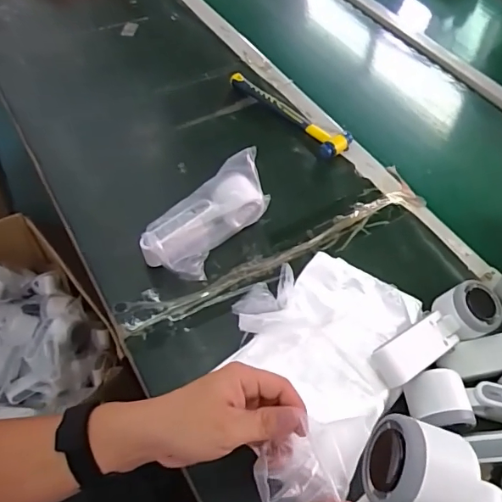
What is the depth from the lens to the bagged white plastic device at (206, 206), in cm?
58.8
